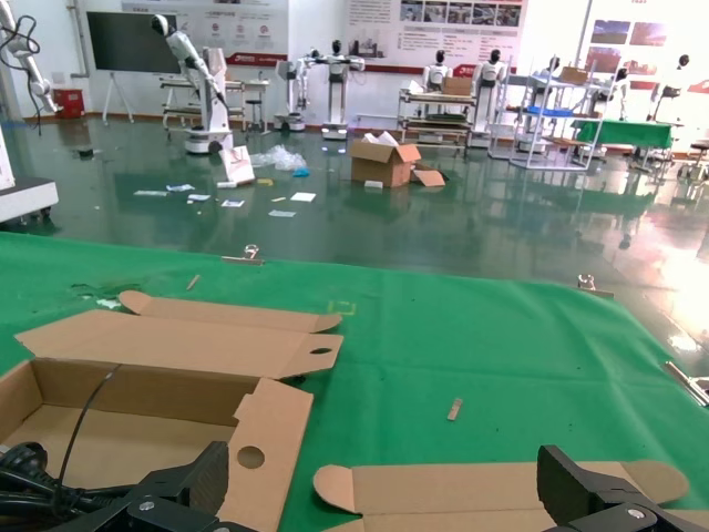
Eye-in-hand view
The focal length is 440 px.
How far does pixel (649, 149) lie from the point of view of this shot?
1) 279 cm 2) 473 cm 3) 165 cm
2)
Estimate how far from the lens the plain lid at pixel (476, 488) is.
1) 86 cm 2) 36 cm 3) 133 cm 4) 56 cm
2)
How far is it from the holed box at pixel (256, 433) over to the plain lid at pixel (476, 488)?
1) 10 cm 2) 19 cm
2)
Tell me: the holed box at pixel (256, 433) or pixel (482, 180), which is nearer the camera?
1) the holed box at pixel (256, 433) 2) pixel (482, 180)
1)
